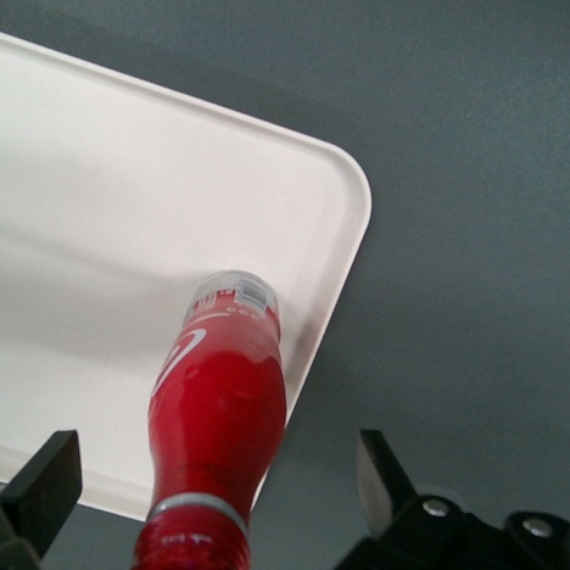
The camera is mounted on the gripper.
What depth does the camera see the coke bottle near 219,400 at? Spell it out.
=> fifteen centimetres
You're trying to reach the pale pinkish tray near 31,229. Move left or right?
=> left
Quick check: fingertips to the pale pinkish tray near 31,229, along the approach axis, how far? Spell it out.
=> twelve centimetres
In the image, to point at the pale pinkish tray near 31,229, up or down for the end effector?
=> up
